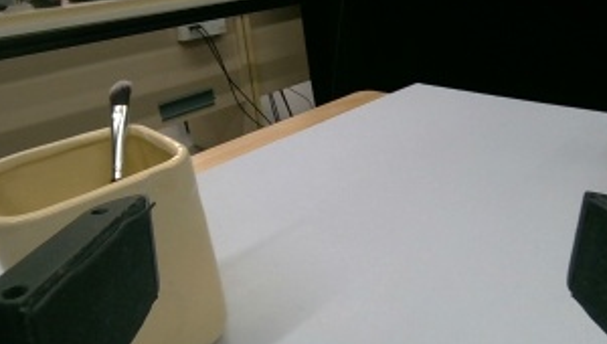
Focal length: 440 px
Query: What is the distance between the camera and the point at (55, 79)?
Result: 126.1 cm
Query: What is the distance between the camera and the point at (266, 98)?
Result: 186.8 cm
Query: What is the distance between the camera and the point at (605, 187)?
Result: 34.1 cm
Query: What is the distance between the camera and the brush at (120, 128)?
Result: 23.0 cm
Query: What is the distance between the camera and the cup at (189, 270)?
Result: 20.5 cm
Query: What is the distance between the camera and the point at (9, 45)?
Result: 91.5 cm
